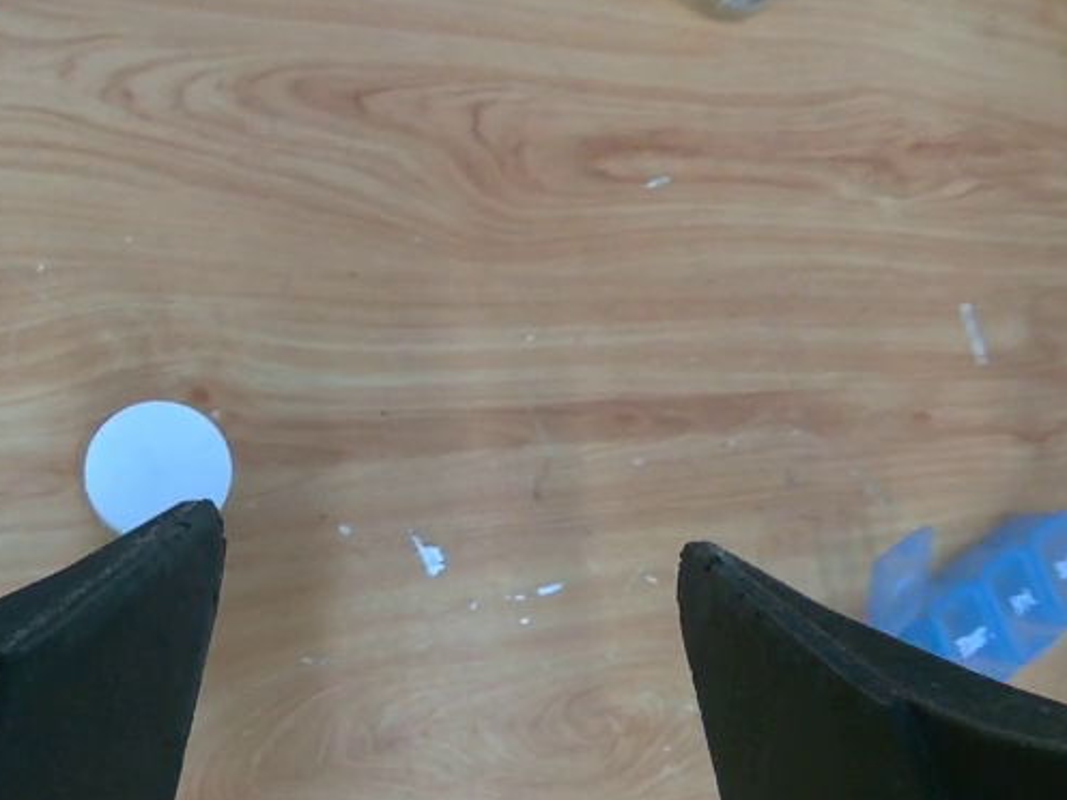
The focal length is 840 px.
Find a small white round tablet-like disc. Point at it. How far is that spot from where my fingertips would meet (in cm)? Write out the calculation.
Where the fingertips would meet: pixel (441, 553), depth ≈ 14.9 cm
Small white round tablet-like disc: pixel (158, 456), depth ≈ 23.1 cm
Forward = object depth - fingertip depth = 23.1 - 14.9 = 8.2 cm
Right of the fingertips ≈ -7.9 cm
Down from the fingertips ≈ -1.6 cm
Total distance = √(forward² + right² + down²) = √(8.2² + (-7.9)² + (-1.6)²) = 11.5 cm
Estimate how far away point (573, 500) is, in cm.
28.1
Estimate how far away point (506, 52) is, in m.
0.292
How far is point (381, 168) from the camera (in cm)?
27.3
